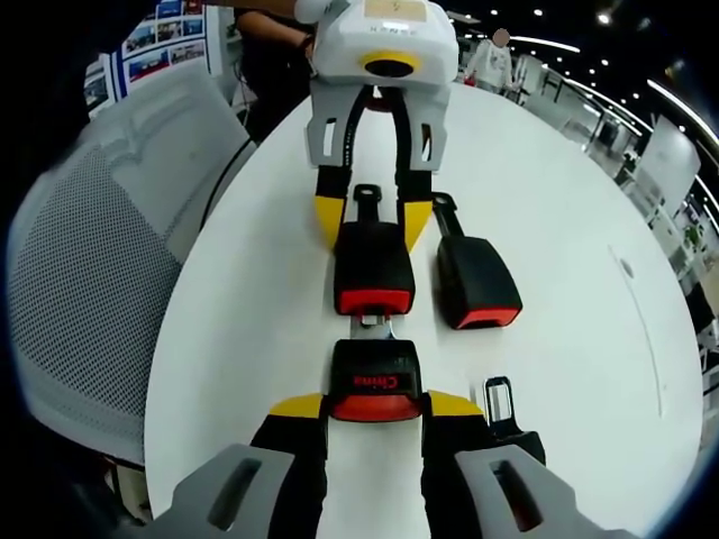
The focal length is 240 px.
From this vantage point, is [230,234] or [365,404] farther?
[230,234]

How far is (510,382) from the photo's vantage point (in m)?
0.140

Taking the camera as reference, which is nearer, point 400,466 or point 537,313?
point 400,466

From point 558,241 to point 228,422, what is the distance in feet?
1.258

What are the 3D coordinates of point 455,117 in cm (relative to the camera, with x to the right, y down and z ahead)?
(22.6, -41.2, 47.4)

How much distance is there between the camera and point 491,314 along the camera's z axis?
145mm

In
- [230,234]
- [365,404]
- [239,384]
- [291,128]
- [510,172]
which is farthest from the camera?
[291,128]

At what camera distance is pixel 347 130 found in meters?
0.141

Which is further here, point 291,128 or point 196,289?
point 291,128

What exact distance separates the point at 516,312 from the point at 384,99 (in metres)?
0.185

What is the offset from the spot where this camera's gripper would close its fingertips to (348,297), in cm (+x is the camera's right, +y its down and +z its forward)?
(-1.5, -5.1, 1.9)

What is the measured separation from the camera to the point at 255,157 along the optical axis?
29.8cm

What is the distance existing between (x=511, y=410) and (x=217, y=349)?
0.687ft

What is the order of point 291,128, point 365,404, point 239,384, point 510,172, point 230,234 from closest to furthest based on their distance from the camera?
point 365,404 → point 239,384 → point 230,234 → point 510,172 → point 291,128

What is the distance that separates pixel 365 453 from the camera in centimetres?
11.5

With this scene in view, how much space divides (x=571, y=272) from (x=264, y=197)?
0.367 metres

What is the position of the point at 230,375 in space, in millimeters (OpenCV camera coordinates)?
(-93, 66, 135)

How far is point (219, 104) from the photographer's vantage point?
23.2 cm

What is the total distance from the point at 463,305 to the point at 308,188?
0.672 feet

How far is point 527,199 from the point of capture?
0.902 feet

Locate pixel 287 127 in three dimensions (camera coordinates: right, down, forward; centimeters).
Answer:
(-15.2, -28.9, 37.0)

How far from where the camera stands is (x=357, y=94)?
0.123 m

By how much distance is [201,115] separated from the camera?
0.712ft

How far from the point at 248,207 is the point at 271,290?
117 millimetres

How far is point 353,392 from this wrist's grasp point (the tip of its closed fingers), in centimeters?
2.3

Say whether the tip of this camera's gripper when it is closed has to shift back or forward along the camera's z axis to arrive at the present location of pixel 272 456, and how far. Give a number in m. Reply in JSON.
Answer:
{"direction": "back", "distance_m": 0.073}

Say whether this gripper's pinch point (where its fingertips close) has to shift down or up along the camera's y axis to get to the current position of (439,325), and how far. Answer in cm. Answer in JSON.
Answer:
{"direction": "up", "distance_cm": 2.8}
